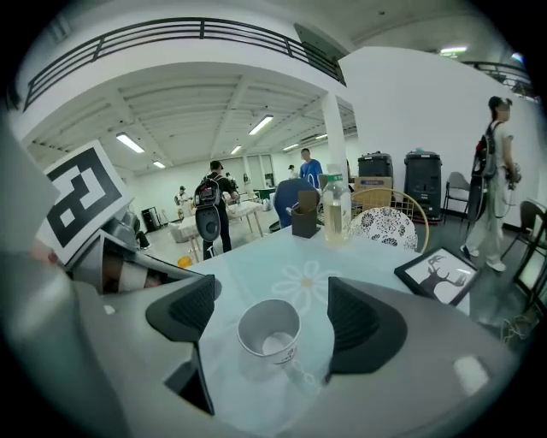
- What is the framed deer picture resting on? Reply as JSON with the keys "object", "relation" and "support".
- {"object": "framed deer picture", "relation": "on", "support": "table"}
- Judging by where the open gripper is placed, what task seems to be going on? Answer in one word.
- Grasping
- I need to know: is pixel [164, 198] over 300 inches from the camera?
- no
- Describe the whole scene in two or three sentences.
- A gripper with dark fingers is open over a pale blue table with a flower design, where a cup, a clear bottle and a framed deer picture can be seen. Behind it is a large white room with a railed upper level, ceiling lights, chairs and large black cases. Several people are standing around, some of them wearing backpacks.
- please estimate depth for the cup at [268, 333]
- 6.2 inches
